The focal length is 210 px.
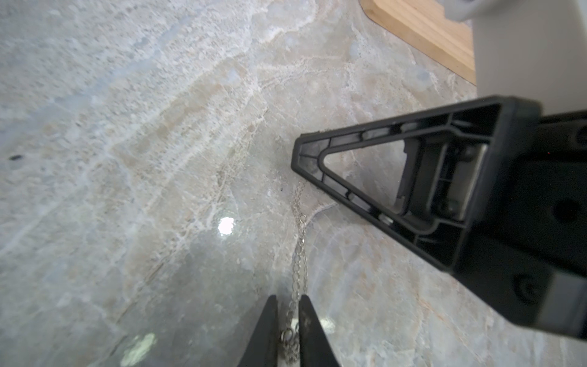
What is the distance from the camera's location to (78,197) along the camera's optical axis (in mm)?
82

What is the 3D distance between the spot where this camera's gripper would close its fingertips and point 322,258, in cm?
3.1

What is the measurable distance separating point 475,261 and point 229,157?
0.12 metres

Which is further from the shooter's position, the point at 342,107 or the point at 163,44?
the point at 342,107

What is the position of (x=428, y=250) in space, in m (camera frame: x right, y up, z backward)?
(0.060, -0.026, -0.089)

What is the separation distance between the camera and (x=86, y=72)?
0.310 ft

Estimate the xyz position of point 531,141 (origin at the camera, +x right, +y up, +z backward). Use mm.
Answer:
(85, 15, -72)

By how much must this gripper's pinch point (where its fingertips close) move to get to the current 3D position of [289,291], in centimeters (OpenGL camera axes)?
(0.0, 0.0, -0.9)

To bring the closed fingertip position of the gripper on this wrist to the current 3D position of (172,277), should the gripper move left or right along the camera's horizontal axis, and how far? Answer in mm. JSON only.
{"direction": "left", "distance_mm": 49}

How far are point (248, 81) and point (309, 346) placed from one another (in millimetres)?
131

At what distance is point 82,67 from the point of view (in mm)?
94

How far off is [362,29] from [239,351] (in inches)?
9.99

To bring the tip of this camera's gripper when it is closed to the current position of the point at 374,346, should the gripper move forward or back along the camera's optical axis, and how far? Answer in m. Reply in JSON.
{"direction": "forward", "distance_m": 0.019}

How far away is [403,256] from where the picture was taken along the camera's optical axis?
0.14m

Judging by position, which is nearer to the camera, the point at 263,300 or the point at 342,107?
the point at 263,300

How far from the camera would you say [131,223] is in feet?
0.28

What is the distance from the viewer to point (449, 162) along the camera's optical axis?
3.37 inches

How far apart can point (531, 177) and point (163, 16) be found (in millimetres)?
186

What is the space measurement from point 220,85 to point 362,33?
15.8cm

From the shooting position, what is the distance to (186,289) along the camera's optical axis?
0.287ft

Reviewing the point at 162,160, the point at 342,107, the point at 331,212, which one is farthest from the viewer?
the point at 342,107

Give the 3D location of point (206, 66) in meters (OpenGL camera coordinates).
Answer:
(-0.049, 0.066, -0.120)

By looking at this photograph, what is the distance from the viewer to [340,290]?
11.5cm

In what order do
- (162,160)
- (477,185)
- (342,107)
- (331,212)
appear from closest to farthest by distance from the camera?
(477,185) < (162,160) < (331,212) < (342,107)

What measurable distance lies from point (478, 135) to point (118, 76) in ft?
0.53

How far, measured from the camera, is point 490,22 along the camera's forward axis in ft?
0.31
